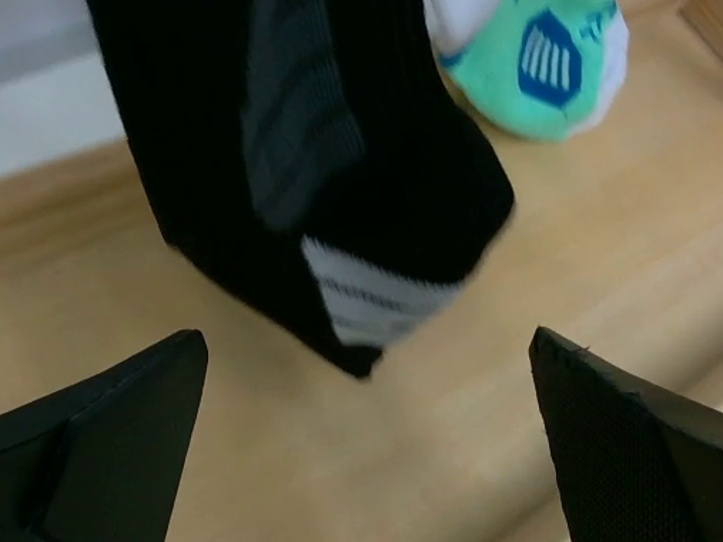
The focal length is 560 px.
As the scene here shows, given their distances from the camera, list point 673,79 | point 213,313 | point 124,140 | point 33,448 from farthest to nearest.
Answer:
point 673,79, point 213,313, point 124,140, point 33,448

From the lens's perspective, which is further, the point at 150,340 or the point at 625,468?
the point at 150,340

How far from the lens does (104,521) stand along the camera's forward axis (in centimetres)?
9.5

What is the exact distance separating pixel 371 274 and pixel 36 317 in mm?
167

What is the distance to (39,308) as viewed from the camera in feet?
0.765

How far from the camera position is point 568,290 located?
11.76 inches

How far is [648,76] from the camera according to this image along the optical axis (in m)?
0.379

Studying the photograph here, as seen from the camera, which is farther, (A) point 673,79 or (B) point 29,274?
(A) point 673,79

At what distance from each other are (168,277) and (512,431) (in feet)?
0.572

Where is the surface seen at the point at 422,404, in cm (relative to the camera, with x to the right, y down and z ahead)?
(2.8, 6.1, 25.6)

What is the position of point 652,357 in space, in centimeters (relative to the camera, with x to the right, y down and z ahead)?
(15.5, 4.6, 29.5)

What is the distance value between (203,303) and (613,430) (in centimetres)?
19.2

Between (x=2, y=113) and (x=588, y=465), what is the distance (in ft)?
0.988

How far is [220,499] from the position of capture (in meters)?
0.223

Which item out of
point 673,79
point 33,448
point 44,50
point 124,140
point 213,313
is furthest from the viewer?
point 673,79

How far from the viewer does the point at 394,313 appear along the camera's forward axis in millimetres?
155

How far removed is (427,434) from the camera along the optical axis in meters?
0.252

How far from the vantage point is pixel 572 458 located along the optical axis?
0.119 meters

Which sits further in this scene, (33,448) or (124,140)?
(124,140)

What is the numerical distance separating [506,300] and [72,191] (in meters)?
0.207

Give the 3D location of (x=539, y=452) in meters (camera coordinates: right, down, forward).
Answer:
(0.084, 0.085, 0.260)

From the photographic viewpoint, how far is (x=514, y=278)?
293 mm

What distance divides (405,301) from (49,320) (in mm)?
166
